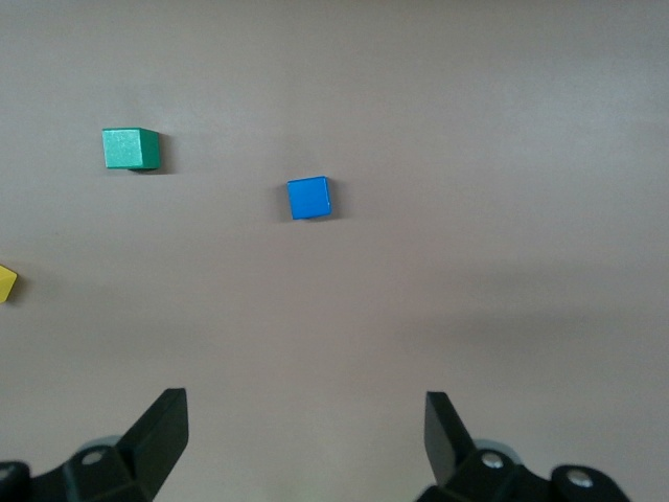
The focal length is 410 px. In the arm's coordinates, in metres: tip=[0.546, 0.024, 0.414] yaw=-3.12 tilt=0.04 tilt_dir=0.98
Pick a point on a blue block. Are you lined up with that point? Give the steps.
Blue block: pixel (307, 194)
Where the gripper would land: (333, 251)
Gap right in the image ~ -0.030 m
Gap up in the image ~ 0.081 m
Image right, in the arm's axes = (cos(yaw), sin(yaw)) = (cos(-3.12), sin(-3.12)) = (-1.000, -0.022)
Image up, in the arm's axes = (-sin(yaw), cos(yaw)) = (0.022, -1.000)
Move = gap right * image right + gap up * image up = -0.030 * (-1.000, -0.022) + 0.081 * (0.022, -1.000) = (0.032, -0.080) m
Goal = tip + move = (0.546, 0.024) + (0.032, -0.080) = (0.578, -0.056) m
Length of the move = sqrt(0.032**2 + (-0.080)**2) = 0.086 m
Lined up (within 0.02 m)? 0.086 >= 0.02, so no
